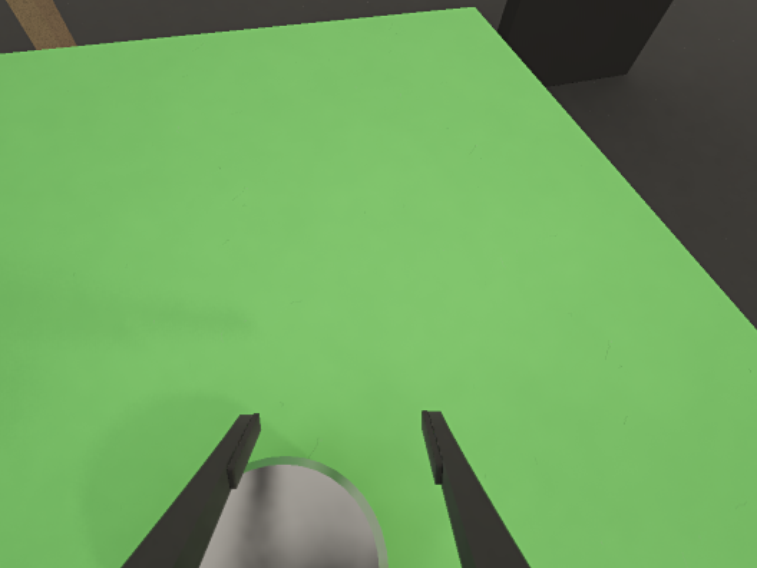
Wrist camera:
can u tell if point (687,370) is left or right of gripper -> right
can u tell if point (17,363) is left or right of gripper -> left
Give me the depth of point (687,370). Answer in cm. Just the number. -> 23.5
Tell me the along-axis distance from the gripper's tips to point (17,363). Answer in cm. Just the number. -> 5.9
